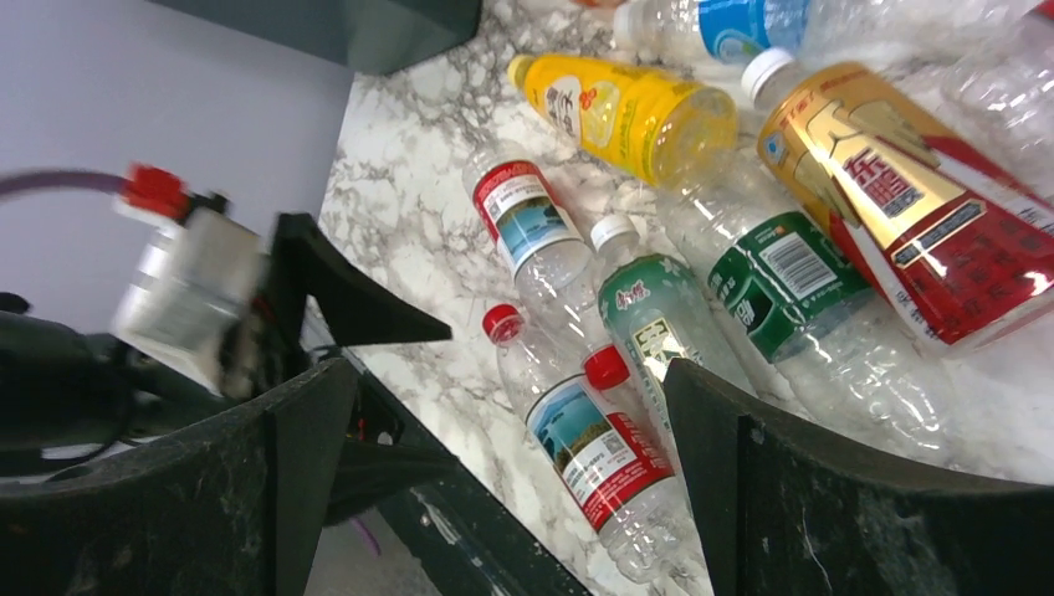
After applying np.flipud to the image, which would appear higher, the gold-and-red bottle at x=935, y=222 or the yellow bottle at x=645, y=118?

the gold-and-red bottle

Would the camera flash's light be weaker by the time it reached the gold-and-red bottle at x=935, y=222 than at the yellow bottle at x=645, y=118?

no

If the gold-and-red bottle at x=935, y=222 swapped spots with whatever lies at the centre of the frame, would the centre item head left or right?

right

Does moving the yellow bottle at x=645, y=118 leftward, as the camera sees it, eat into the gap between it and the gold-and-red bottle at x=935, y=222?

no

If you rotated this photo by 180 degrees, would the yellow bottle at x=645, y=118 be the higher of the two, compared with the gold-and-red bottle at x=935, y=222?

no

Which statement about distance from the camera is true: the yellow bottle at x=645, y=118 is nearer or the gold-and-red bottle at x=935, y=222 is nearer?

the gold-and-red bottle is nearer

